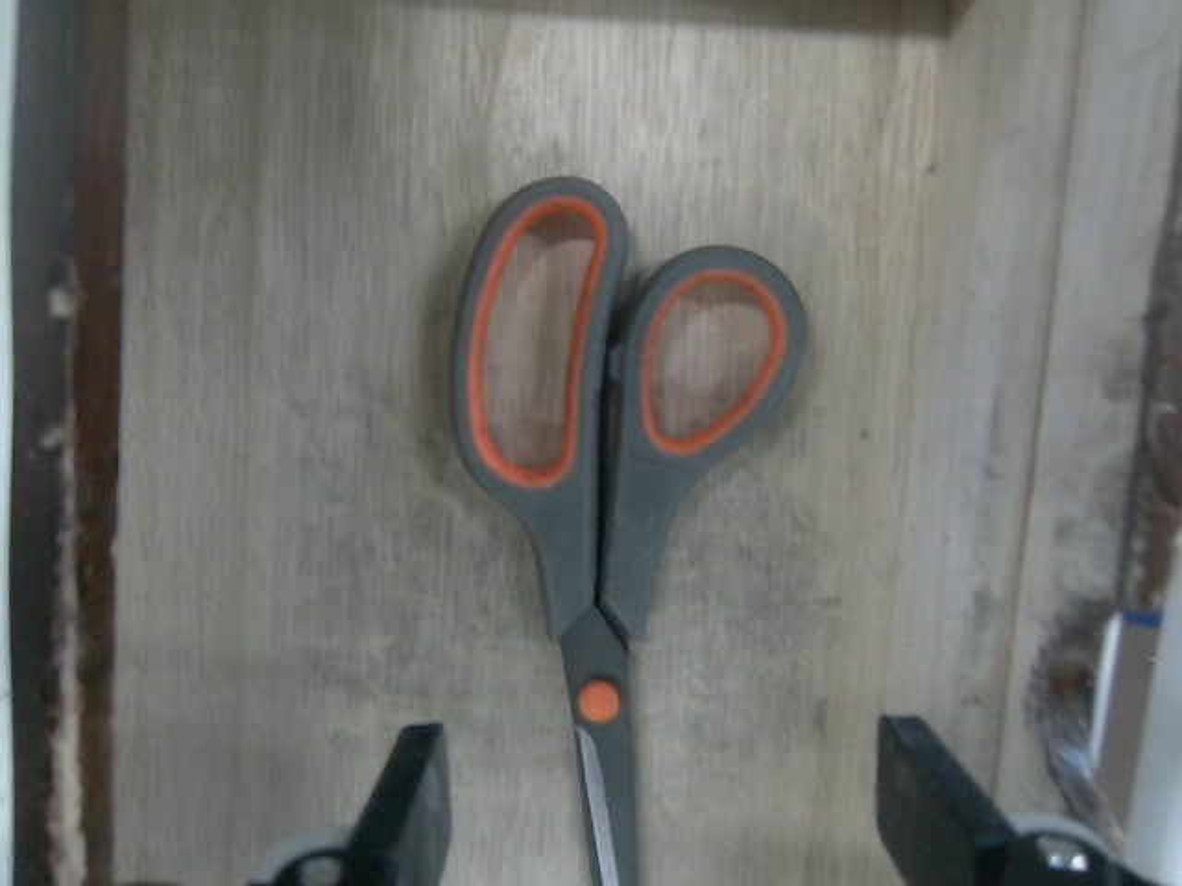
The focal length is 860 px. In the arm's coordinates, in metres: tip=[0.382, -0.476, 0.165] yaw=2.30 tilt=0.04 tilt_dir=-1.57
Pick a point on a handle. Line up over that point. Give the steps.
Handle: at (551, 497)
Spot straight below the gripper: (651, 664)
Error right in the image ≈ -0.022 m
Error up in the image ≈ 0.044 m
Image right, in the arm's axes = (cos(yaw), sin(yaw)) = (cos(2.30), sin(2.30)) = (-0.666, 0.746)
Image up, in the arm's axes = (-sin(yaw), cos(yaw)) = (-0.746, -0.666)
Move = error right · image right + error up · image up = -0.022 · (-0.666, 0.746) + 0.044 · (-0.746, -0.666) = (-0.018, -0.046) m
Goal = tip + move = (0.382, -0.476) + (-0.018, -0.046) = (0.364, -0.522) m
Distance to move = √((-0.018)² + (-0.046)²) = 0.049 m
Already lined up (within 0.02 m)? 0.049 ≥ 0.02, so no
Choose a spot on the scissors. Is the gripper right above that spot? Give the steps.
Scissors: at (597, 506)
Spot straight below the gripper: (651, 664)
Error right in the image ≈ -0.012 m
Error up in the image ≈ 0.041 m
Image right, in the arm's axes = (cos(yaw), sin(yaw)) = (cos(2.30), sin(2.30)) = (-0.666, 0.746)
Image up, in the arm's axes = (-sin(yaw), cos(yaw)) = (-0.746, -0.666)
Move = error right · image right + error up · image up = -0.012 · (-0.666, 0.746) + 0.041 · (-0.746, -0.666) = (-0.023, -0.036) m
Goal = tip + move = (0.382, -0.476) + (-0.023, -0.036) = (0.359, -0.512) m
Distance to move = √((-0.023)² + (-0.036)²) = 0.043 m
Lined up (within 0.02 m)? 0.043 ≥ 0.02, so no
